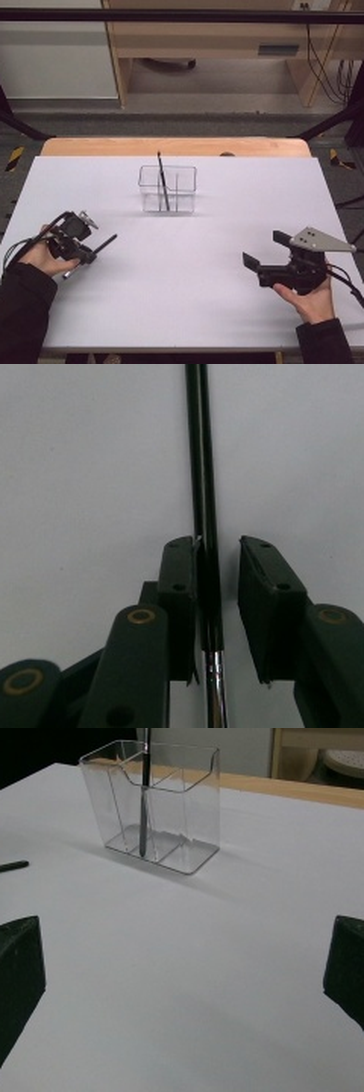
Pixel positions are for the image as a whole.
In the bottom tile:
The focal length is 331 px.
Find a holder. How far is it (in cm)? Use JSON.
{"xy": [197, 812], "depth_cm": 29.2}
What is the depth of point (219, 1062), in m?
0.190
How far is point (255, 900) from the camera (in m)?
0.286
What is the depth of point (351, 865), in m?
0.301
